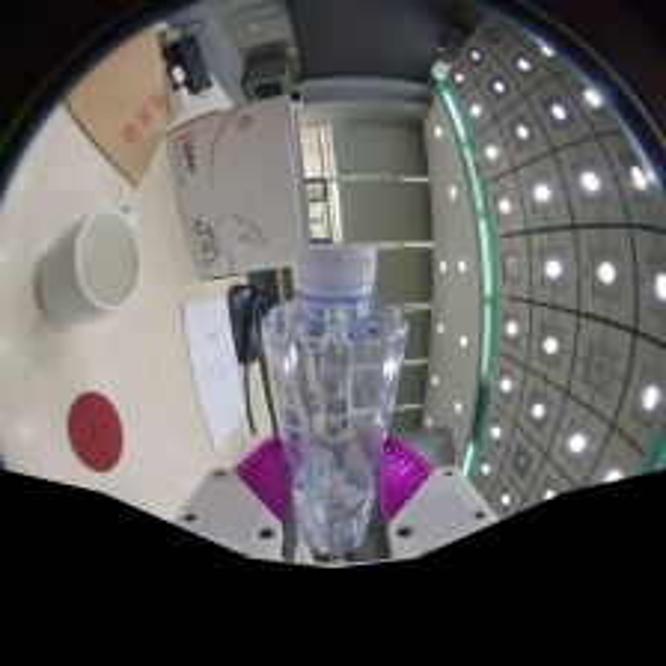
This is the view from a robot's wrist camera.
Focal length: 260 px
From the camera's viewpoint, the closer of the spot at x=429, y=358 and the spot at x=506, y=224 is the spot at x=506, y=224.
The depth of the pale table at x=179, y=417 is 0.35m.
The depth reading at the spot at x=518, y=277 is 2.33m.
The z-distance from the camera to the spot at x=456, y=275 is 3.97m.
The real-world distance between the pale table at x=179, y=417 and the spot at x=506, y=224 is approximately 3.33m.
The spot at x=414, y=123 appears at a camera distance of 3.66m.
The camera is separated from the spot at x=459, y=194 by 3.26m.
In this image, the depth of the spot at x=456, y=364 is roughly 4.32m.
